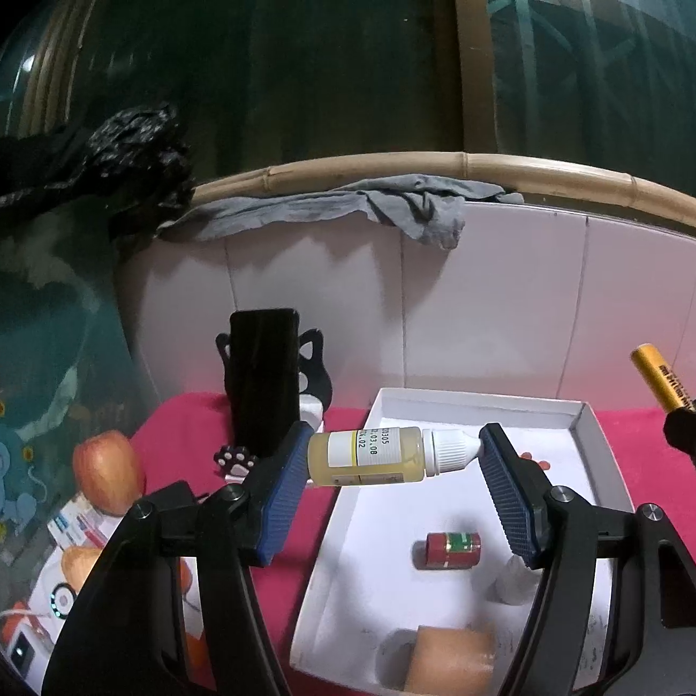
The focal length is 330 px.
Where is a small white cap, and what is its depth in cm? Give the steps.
Position in the image: (448, 450)
Endpoints: (450, 429), (454, 470)
Size in pixels = sqrt((454 - 450)^2 + (470 - 429)^2) = 41 px
Actual size: about 1.4 cm
Distance = focal length * actual size / size in pixels = 330 * 1.4 / 41 = 11.3 cm
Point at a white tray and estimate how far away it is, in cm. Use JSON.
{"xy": [368, 600], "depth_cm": 19.6}
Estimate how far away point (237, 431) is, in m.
0.296
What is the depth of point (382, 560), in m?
0.229
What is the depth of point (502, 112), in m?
0.407
